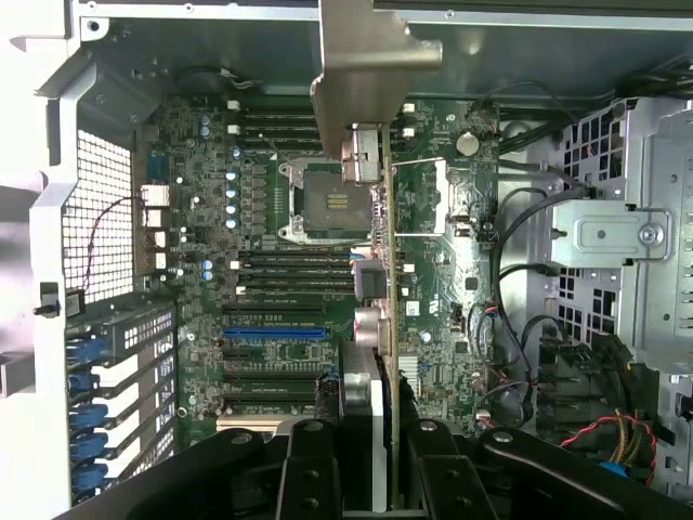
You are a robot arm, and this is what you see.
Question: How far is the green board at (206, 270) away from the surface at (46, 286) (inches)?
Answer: 6.1 inches

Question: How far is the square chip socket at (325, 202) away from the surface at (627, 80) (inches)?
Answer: 10.1 inches

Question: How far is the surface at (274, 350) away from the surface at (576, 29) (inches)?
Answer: 12.6 inches

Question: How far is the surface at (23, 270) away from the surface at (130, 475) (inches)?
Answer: 8.9 inches

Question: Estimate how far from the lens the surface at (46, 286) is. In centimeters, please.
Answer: 22.8 centimeters

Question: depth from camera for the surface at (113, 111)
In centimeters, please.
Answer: 27.9 centimeters

